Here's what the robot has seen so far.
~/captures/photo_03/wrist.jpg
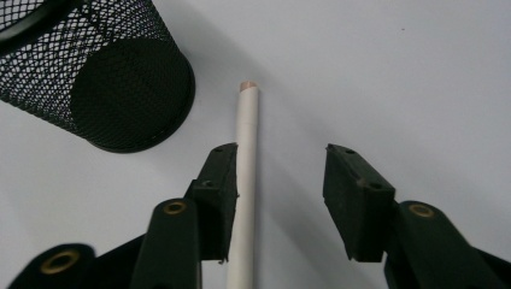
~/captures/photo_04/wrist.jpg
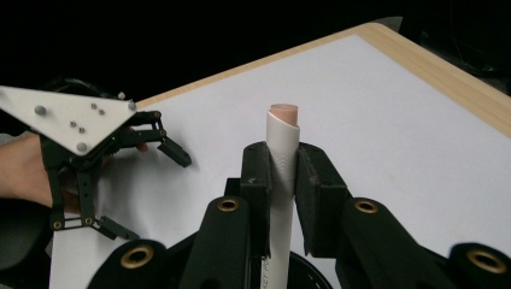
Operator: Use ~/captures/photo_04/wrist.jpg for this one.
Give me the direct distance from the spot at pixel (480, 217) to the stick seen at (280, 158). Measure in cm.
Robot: 26.3 centimeters
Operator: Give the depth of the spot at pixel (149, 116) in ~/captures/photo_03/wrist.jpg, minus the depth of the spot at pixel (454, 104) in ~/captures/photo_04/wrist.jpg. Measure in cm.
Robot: -19.5 centimeters
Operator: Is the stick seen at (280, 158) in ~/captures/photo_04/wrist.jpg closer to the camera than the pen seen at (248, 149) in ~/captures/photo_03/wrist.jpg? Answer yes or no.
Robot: yes
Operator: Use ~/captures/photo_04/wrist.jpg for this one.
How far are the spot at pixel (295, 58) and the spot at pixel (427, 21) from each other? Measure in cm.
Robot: 114.6 centimeters
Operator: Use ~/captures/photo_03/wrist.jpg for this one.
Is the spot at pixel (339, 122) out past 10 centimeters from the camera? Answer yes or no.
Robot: yes
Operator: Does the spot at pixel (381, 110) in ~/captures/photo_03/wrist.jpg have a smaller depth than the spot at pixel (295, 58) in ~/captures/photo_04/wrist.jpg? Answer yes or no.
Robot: yes
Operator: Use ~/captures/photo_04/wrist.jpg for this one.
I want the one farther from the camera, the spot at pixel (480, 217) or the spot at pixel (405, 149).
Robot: the spot at pixel (405, 149)
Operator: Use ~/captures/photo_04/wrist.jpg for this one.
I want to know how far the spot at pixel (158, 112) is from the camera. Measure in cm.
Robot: 29.7 centimeters
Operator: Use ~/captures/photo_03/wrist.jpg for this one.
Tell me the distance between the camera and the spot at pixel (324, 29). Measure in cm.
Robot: 17.8 centimeters
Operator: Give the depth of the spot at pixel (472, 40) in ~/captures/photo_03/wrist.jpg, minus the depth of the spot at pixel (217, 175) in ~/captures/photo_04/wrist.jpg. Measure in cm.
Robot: -14.1 centimeters
